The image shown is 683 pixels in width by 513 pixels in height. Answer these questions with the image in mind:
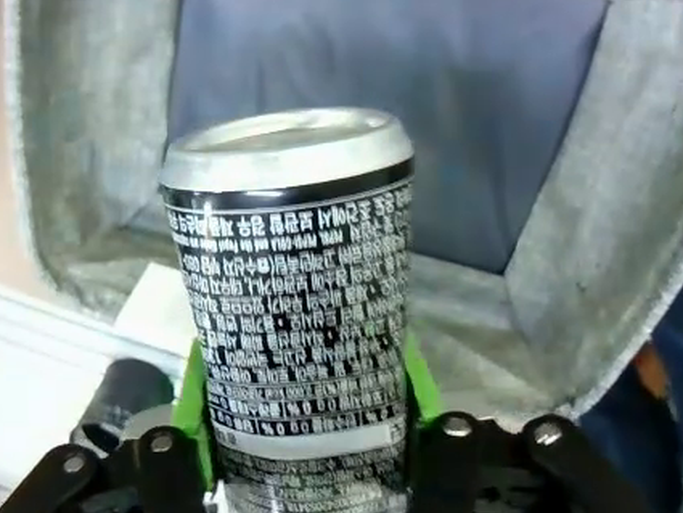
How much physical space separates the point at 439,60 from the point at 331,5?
0.192 ft

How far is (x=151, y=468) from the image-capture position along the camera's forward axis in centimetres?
9.4

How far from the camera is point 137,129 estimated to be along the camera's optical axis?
11.41 inches

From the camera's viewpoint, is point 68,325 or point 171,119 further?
point 68,325

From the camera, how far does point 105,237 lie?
0.307 m

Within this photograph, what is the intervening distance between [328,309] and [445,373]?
207 millimetres

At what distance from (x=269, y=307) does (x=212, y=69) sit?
0.700ft

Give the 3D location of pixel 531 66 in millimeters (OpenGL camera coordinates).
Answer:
(96, 93, -272)

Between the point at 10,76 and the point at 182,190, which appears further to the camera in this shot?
the point at 10,76

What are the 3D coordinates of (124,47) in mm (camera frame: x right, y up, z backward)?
(-104, 101, -257)

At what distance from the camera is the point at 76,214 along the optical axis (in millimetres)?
289

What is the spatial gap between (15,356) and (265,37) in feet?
1.678

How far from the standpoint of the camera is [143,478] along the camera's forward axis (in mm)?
92

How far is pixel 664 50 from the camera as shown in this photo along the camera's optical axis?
230 mm

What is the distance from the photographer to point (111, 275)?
28.2cm

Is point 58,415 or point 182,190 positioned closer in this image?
point 182,190

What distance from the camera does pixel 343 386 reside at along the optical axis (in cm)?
10.7

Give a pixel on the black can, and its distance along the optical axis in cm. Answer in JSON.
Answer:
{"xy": [290, 301], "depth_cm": 10.0}
